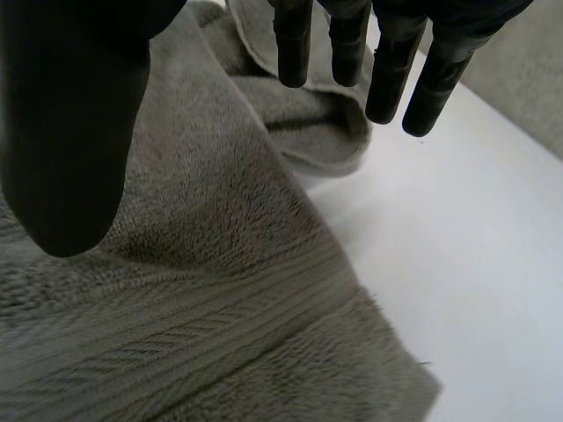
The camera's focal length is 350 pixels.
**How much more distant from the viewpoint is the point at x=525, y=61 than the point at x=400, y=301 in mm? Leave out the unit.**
189

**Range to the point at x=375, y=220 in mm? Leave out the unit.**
366

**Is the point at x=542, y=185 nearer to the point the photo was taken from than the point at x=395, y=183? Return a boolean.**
False

